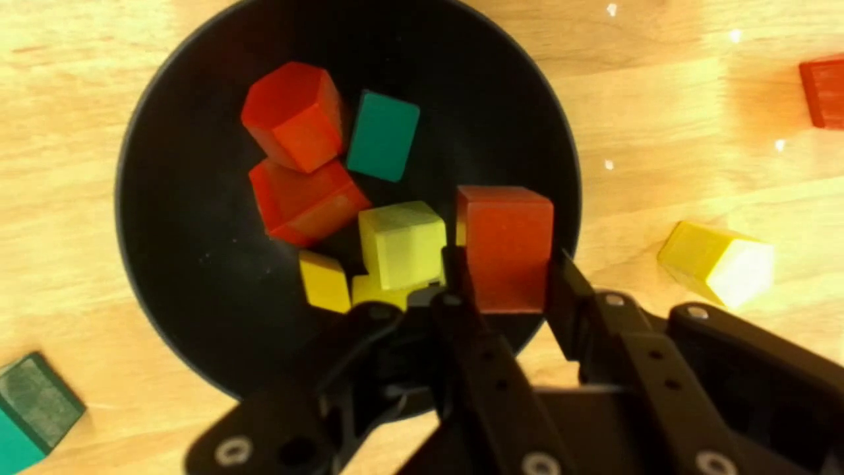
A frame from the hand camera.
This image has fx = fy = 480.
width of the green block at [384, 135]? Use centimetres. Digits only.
2.5
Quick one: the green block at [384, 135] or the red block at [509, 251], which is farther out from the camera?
green block
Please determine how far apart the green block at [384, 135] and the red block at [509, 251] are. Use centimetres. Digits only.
7.8
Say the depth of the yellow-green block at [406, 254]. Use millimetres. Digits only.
210
